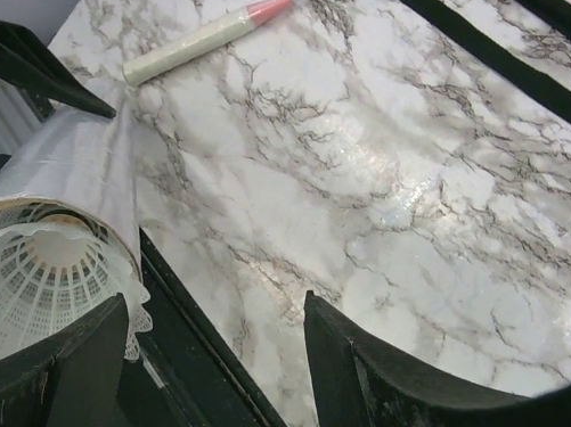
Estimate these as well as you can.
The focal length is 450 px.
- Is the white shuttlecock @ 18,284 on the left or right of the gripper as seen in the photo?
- Horizontally, the white shuttlecock @ 18,284 is offset from the gripper to the left.
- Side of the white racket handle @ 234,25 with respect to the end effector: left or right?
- Compared with the jaws, the white racket handle is off to the right.
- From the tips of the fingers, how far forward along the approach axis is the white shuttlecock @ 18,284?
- The gripper's remaining advance to be level with the white shuttlecock @ 18,284 is 1.3 cm.
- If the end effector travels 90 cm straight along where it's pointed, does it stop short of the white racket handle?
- no
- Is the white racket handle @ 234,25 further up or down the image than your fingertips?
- The white racket handle @ 234,25 is further up in the image.
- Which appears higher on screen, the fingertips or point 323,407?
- The fingertips are higher in the frame.
